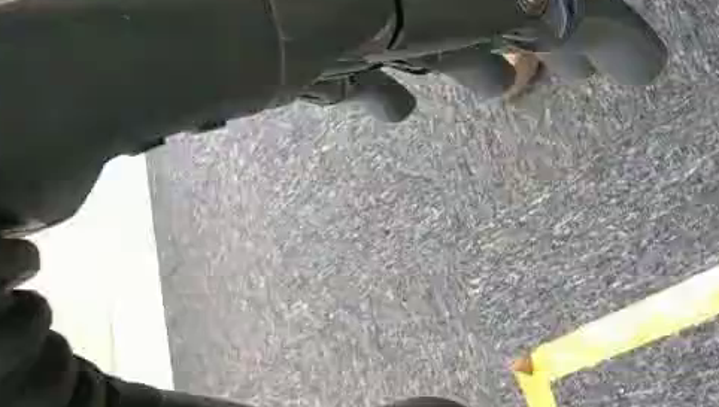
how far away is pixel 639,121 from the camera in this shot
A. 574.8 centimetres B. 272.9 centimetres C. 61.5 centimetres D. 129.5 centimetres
C.
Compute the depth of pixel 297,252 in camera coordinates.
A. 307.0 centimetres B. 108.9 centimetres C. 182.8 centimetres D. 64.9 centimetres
B.
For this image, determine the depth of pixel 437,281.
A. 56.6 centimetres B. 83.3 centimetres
B.
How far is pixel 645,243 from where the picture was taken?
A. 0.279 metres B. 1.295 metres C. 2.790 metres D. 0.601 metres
D.
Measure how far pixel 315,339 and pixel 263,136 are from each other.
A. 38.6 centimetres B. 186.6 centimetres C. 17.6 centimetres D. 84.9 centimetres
A.
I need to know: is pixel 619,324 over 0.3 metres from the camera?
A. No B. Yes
B.
